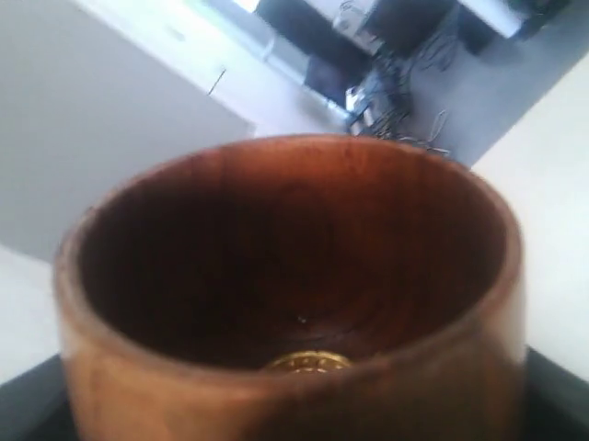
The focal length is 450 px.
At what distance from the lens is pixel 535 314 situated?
0.42 metres

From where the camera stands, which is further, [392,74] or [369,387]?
[392,74]

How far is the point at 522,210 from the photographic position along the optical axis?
1.676ft

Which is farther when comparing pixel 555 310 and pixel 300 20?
pixel 300 20

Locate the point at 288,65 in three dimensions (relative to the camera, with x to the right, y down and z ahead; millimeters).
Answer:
(-35, -1011, 3411)

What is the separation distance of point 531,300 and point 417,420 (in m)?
0.44

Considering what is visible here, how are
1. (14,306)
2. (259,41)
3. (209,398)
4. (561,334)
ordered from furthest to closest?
(259,41), (14,306), (561,334), (209,398)

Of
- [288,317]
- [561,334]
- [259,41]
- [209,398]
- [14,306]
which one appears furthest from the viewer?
[259,41]

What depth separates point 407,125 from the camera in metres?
3.11

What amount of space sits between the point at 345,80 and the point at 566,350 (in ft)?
11.19

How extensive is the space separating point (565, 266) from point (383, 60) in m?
3.26

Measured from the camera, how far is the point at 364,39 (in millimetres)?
3385

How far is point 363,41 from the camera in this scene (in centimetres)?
339.8

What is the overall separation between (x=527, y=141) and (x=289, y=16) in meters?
3.06

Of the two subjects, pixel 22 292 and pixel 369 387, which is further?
pixel 22 292

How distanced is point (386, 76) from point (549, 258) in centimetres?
317.5

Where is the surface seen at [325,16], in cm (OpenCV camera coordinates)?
(23.5, -133.8, 332.5)

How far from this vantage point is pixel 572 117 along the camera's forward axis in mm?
521

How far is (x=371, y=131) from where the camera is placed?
3.17m

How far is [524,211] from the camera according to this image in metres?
0.51

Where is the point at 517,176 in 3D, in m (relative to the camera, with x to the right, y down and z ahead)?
(0.270, -0.028, 0.548)

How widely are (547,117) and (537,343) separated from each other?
29.0cm

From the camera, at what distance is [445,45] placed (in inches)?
117.75
